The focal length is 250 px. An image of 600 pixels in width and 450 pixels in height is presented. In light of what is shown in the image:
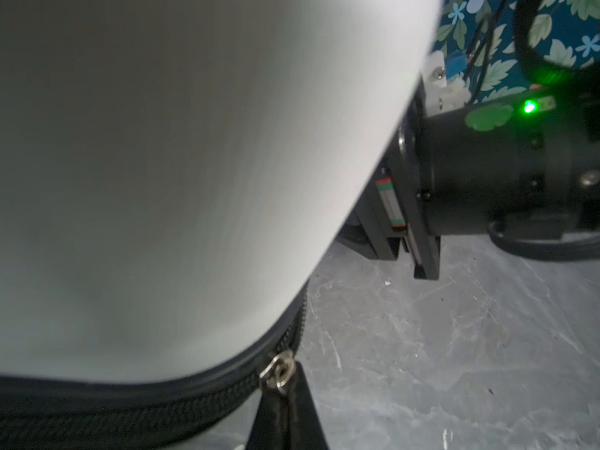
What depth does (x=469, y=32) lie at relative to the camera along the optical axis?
0.555m

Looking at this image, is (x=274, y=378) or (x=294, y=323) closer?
(x=274, y=378)

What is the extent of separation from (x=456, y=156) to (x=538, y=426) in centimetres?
23.9

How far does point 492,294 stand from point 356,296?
0.161 m

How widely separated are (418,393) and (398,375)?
0.017m

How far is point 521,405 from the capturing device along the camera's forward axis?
0.215 meters

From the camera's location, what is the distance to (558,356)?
0.829 feet

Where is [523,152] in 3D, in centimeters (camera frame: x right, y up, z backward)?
(8.5, 2.6, -9.9)

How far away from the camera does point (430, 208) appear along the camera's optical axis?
124 millimetres

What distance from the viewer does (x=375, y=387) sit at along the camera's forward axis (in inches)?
7.45

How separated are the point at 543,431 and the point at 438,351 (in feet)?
0.305

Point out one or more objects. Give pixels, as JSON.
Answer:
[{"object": "black zipper", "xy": [99, 409]}]

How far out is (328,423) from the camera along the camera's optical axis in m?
0.168

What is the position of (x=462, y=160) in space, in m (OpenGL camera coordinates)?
(0.068, 0.025, -0.109)

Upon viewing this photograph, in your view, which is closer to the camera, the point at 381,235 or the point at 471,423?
the point at 381,235

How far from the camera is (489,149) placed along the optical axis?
0.341ft

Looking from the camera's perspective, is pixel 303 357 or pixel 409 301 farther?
pixel 409 301

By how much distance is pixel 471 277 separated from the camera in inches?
10.98
